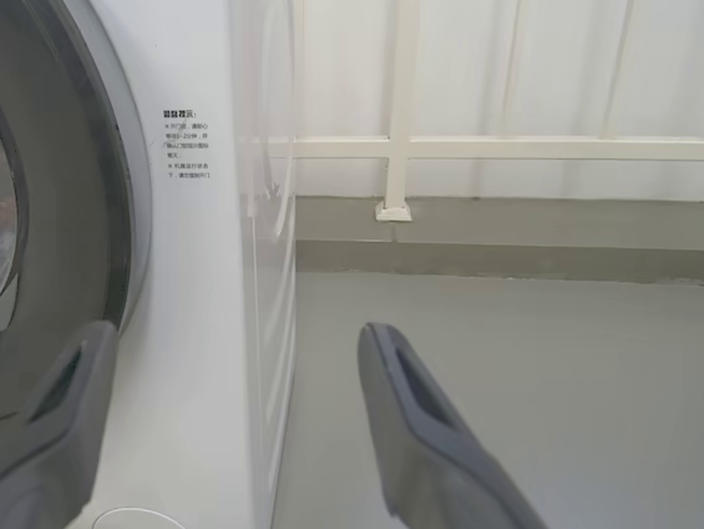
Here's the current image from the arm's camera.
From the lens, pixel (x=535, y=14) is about 42.2 in away.
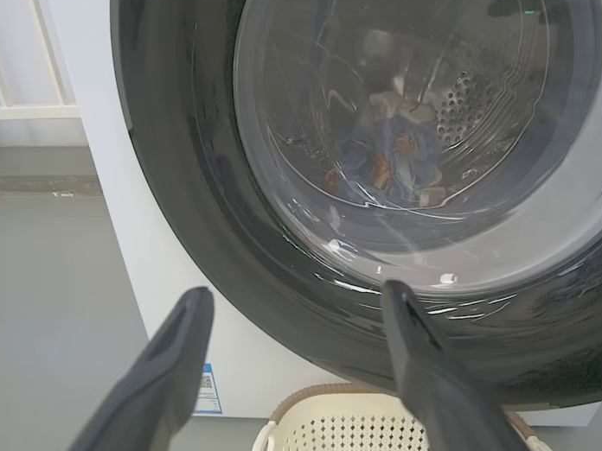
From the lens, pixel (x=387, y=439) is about 19.5 in away.
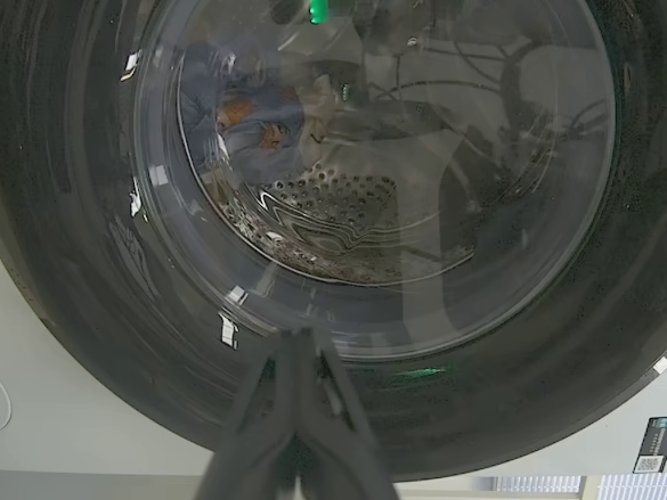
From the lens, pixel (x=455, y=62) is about 12.9 in away.
